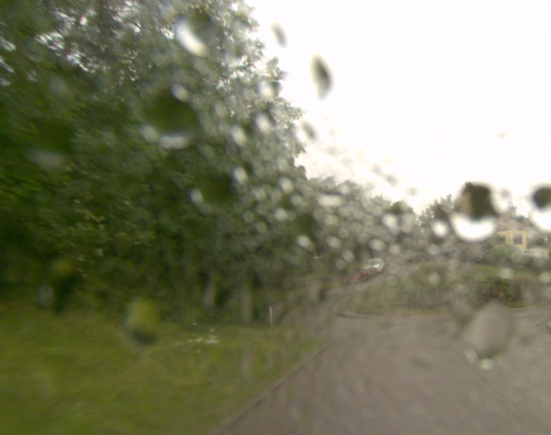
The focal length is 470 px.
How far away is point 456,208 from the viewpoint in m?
52.1

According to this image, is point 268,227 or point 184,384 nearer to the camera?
point 184,384

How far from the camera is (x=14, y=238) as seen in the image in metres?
12.5

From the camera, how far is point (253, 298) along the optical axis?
68.9 ft

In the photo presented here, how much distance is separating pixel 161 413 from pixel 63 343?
2194mm

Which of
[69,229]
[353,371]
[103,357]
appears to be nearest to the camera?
[103,357]

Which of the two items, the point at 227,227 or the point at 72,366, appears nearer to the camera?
the point at 72,366

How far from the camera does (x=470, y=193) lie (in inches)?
2050

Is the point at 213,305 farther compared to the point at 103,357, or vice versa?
the point at 213,305

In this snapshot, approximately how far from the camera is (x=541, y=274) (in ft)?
168

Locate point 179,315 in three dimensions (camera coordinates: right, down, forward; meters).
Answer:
(-3.02, 3.31, 16.38)

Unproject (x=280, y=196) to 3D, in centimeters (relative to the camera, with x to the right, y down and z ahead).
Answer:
(43, -88, 2148)

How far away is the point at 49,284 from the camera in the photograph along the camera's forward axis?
1318 cm

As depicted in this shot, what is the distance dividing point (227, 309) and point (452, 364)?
11.0 meters

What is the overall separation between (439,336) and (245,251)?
8.52 m

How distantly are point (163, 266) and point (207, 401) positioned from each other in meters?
9.42

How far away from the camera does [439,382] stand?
8.18 meters

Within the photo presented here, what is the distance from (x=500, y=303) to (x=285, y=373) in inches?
1656

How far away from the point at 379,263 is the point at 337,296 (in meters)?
20.1

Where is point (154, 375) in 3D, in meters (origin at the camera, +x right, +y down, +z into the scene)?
(-1.78, 2.43, 7.45)

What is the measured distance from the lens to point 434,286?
1637 inches

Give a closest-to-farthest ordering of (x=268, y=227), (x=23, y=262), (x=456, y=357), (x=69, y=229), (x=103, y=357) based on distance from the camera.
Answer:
(x=103, y=357) < (x=456, y=357) < (x=23, y=262) < (x=69, y=229) < (x=268, y=227)

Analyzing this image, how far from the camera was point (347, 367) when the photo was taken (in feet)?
36.2
